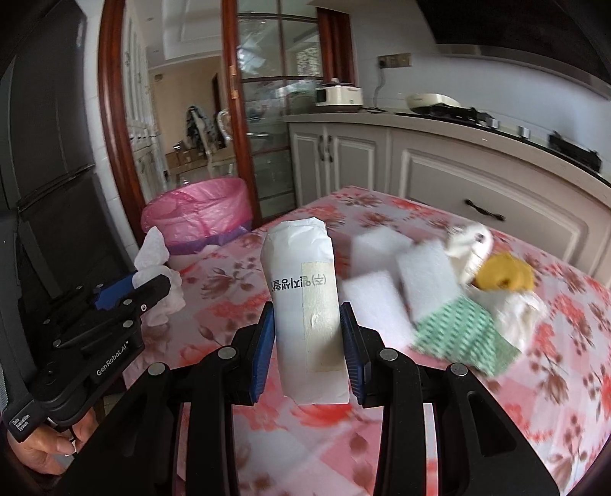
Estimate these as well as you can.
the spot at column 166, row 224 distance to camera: 365 mm
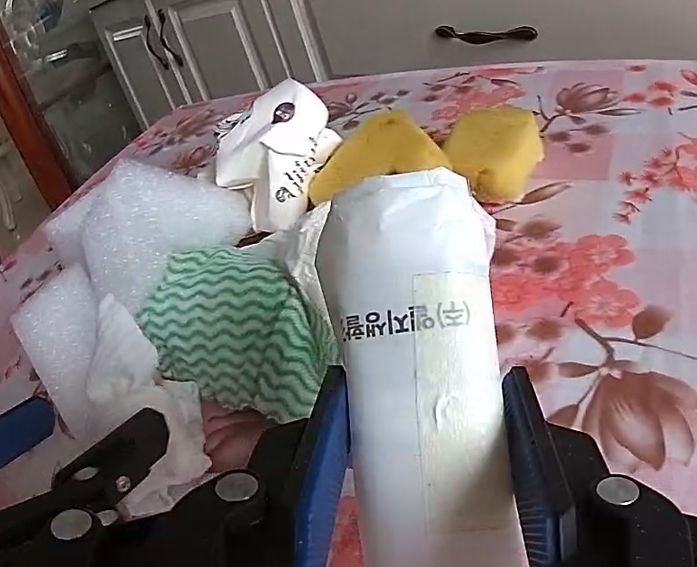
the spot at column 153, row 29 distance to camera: 1022 mm
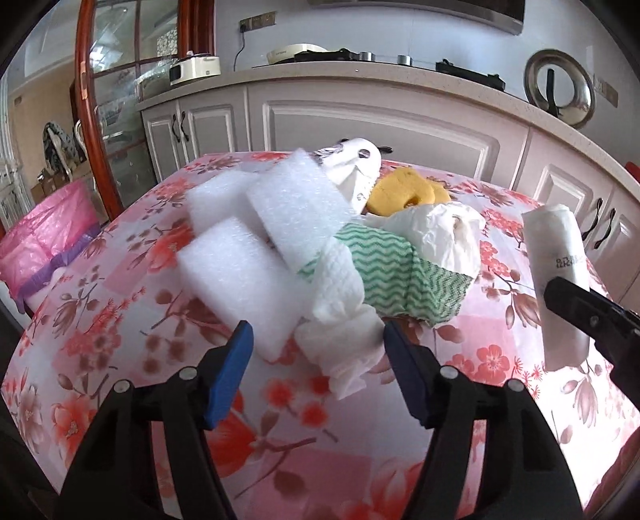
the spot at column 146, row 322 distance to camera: 161 mm
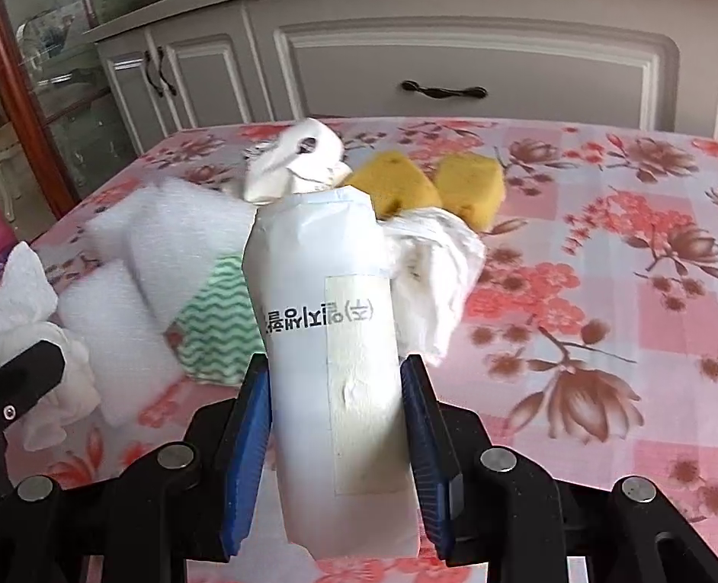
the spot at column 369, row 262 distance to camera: 113 mm
